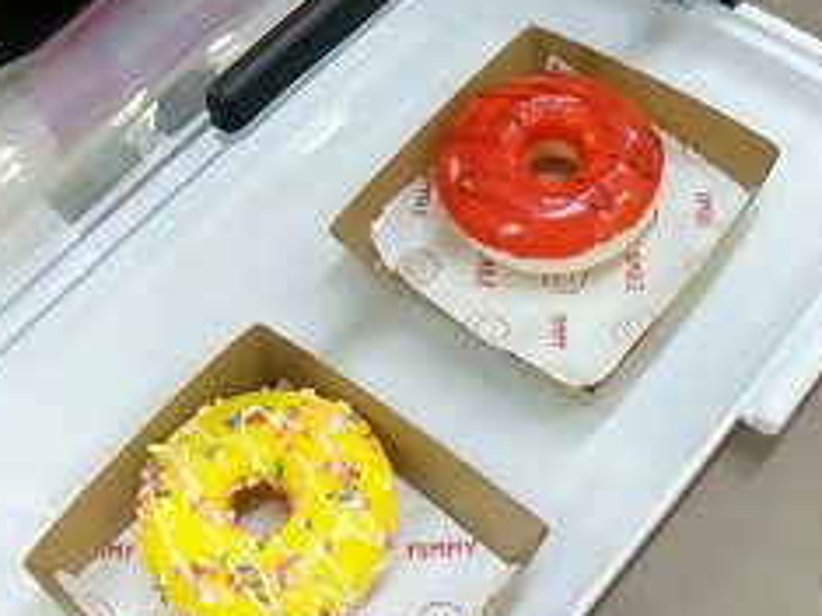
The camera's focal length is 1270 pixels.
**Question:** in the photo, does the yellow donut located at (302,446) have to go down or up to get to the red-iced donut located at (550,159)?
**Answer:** Up.

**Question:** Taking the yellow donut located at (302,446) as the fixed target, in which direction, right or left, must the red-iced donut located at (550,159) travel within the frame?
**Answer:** Left.

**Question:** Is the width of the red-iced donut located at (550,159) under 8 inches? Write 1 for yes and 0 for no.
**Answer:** 1

